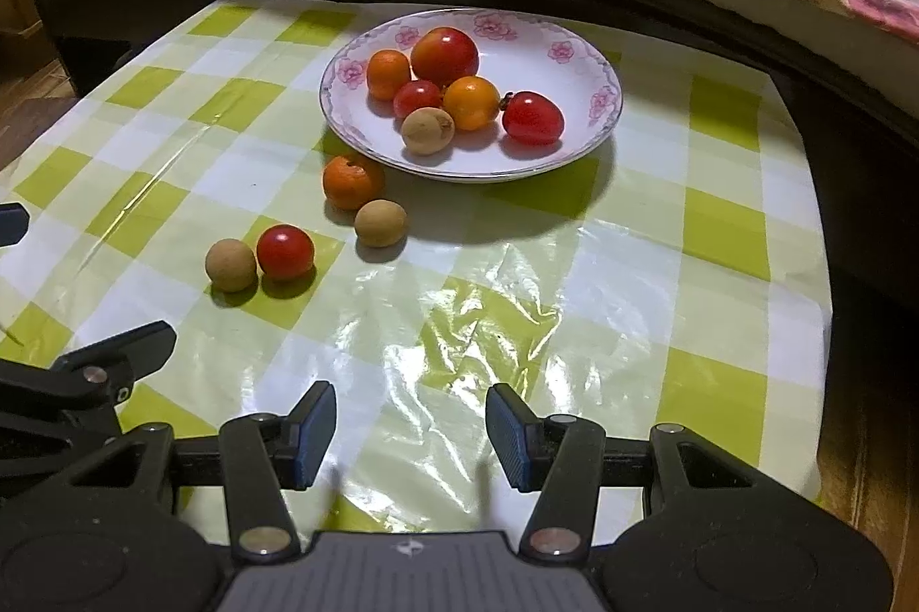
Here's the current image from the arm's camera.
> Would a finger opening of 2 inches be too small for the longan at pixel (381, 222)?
no
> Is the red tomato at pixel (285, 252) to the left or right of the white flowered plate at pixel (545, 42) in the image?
left
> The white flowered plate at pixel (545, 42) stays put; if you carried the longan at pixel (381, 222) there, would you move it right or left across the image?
right
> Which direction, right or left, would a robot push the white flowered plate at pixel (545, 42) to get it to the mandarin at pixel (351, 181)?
left
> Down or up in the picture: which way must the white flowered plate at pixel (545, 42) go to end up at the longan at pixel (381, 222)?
down
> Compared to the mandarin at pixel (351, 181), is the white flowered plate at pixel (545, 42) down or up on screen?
up
